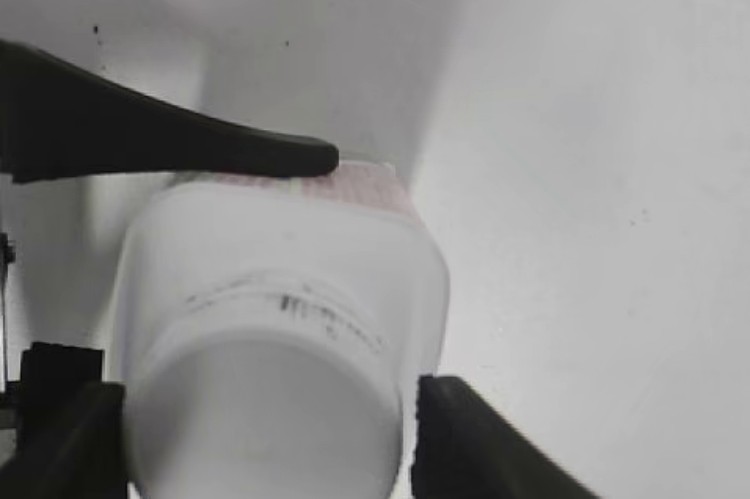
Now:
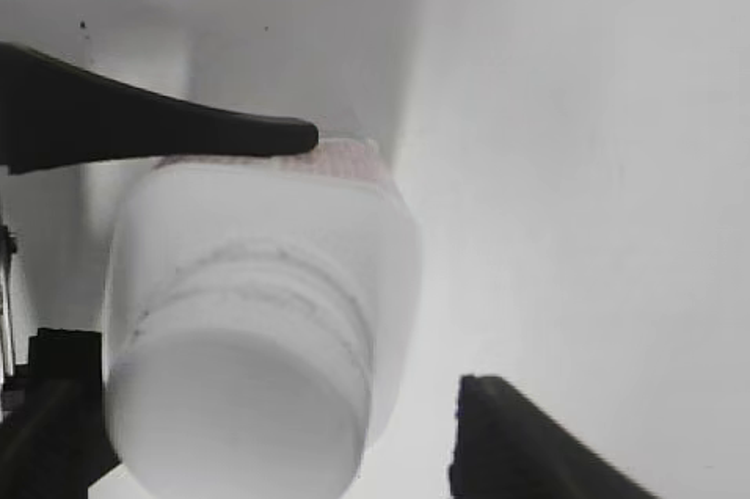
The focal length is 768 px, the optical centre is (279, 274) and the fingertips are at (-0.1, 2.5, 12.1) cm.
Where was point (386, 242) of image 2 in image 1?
[409, 275]
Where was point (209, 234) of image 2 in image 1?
[224, 260]
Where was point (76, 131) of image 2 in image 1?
[84, 142]
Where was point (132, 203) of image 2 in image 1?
[142, 222]
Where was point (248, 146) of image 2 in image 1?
[266, 166]
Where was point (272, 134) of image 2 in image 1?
[290, 153]
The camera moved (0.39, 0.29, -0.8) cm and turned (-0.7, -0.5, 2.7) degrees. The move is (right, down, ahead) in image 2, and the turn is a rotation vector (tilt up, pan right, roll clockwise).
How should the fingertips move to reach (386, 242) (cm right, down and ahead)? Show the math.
In image 1: (409, 275)
Lens distortion: small
Without the rotation = (409, 275) rotated by (0.7, 0.5, -2.7) degrees = (416, 259)
Parallax in x = 416 - 386 = 30 px
Pixels from centre = 416 - 279 = 137 px
Depth = (focal length * move right - pixels from centre * move ahead) / parallax = (768 * 0.39 - 137 * (-0.8)) / 30 = (299.52 - (-109.6)) / 30 = 409.12 / 30 = 13.6 cm
Right of the camera = (x - centre x) * depth / focal length = (386 - 279) * 13.6 / 768 = 1.9 cm
Down from the camera = (y - centre y) * depth / focal length = (242 - 274) * 13.6 / 768 = -0.6 cm
Offset = (right, down, depth) - fingertips = (1.9, -0.6, 13.6) - (-0.1, 2.5, 12.1) = (2.0, -3.1, 1.5) cm
Between the fingers? no
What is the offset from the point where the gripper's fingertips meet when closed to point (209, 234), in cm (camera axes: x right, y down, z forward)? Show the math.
In image 1: (224, 260)
Lens distortion: small
Without the rotation = (224, 260) rotated by (0.7, 0.5, -2.7) degrees = (230, 253)
Parallax in x = 230 - 209 = 21 px
Pixels from centre = 230 - 279 = -49 px
Depth = (focal length * move right - pixels from centre * move ahead) / parallax = (768 * 0.39 - (-49) * (-0.8)) / 21 = (299.52 - 39.2) / 21 = 260.32 / 21 = 12.4 cm
Right of the camera = (x - centre x) * depth / focal length = (209 - 279) * 12.4 / 768 = -1.1 cm
Down from the camera = (y - centre y) * depth / focal length = (234 - 274) * 12.4 / 768 = -0.6 cm
Offset = (right, down, depth) - fingertips = (-1.1, -0.6, 12.4) - (-0.1, 2.5, 12.1) = (-1.0, -3.1, 0.3) cm
Between the fingers? no
